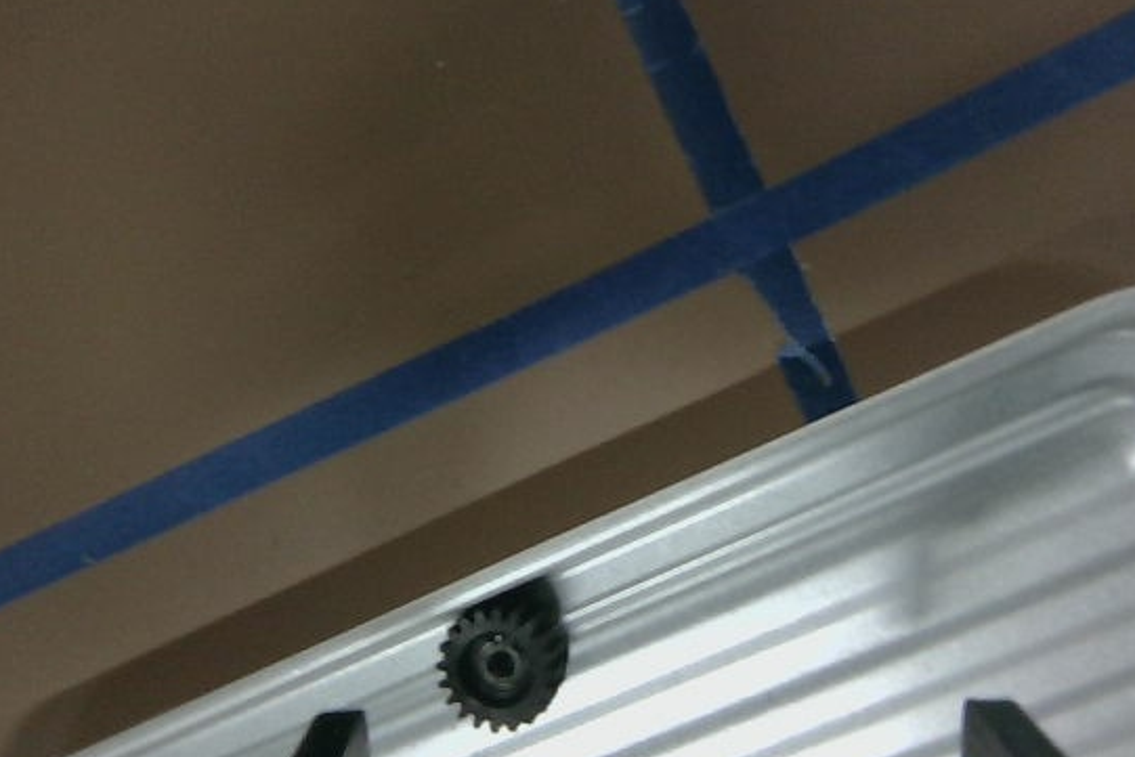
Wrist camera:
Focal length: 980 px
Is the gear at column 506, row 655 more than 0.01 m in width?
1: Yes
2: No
1
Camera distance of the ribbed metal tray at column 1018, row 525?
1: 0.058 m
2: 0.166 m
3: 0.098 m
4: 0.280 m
2
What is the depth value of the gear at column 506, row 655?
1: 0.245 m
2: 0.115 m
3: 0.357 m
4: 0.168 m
4
